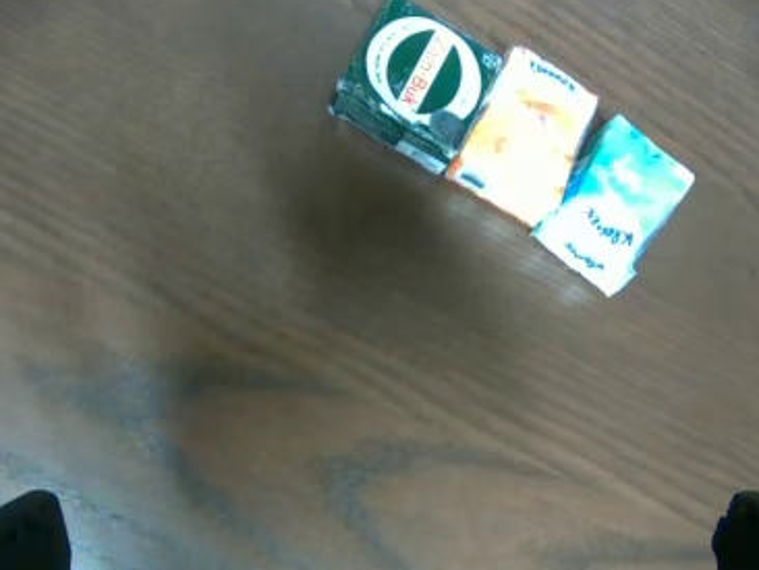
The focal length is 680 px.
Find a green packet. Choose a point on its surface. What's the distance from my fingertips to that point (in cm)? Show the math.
Where the fingertips would meet: at (379, 534), depth ≈ 9.5 cm
Green packet: at (415, 79), depth ≈ 30.6 cm
Forward = object depth − fingertip depth = 30.6 − 9.5 = 21.1 cm
Right of the fingertips ≈ 1.4 cm
Down from the fingertips ≈ -13.2 cm
Total distance = √(forward² + right² + down²) = √(21.1² + 1.4² + (-13.2)²) = 24.9 cm
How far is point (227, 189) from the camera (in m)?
0.29
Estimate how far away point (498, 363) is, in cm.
31.2
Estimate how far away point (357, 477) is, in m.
0.28
